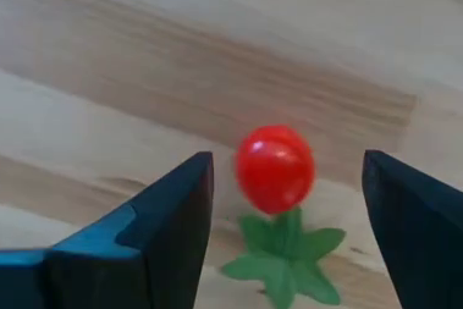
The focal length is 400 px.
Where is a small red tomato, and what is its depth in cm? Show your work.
Pixel: (274, 152)
Edges: (275, 126), (275, 213)
Size in pixels = 213 - 126 = 87 px
Physical size ~ 2.7 cm
Depth = focal length * physical size / size in pixels = 400 * 2.7 / 87 = 12.4 cm
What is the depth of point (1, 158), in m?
0.128
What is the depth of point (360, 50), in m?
0.124
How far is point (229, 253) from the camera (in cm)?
13.7
